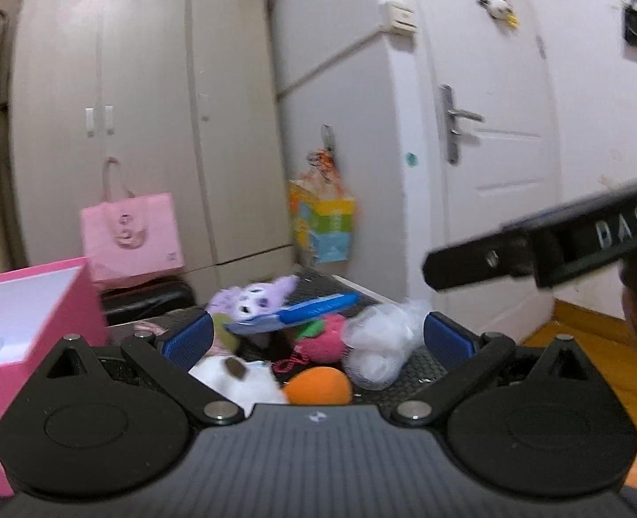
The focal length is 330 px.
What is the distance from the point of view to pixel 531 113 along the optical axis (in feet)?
3.26

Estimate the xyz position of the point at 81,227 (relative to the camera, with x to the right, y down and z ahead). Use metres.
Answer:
(-0.783, -0.090, 0.882)

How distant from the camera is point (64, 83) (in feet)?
2.42

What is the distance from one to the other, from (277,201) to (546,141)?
117.3 cm

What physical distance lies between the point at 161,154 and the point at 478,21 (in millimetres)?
1193

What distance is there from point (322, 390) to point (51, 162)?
1110mm

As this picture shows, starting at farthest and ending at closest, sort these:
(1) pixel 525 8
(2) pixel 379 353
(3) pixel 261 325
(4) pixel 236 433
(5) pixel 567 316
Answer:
1. (5) pixel 567 316
2. (1) pixel 525 8
3. (3) pixel 261 325
4. (2) pixel 379 353
5. (4) pixel 236 433

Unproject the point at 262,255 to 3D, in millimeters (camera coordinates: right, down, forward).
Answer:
(-223, -12, 1318)

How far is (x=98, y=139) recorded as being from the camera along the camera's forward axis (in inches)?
33.97

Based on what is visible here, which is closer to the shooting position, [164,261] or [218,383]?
[218,383]

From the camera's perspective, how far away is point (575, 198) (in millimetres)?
1120

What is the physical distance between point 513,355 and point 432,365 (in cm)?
20.2

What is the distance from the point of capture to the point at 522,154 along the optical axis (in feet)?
3.27

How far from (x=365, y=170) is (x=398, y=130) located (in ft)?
0.57

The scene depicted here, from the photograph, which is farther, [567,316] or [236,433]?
[567,316]

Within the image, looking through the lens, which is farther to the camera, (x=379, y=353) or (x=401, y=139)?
(x=401, y=139)

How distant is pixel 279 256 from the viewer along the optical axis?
53.74 inches

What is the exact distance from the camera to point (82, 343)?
7.9 centimetres

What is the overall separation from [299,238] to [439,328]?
99.3cm

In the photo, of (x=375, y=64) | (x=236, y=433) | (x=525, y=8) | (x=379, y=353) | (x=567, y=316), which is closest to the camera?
(x=236, y=433)

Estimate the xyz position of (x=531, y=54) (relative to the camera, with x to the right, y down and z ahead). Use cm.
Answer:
(89.4, -82.7, 95.7)

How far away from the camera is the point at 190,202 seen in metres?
1.10

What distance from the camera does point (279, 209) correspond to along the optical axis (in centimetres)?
132.5
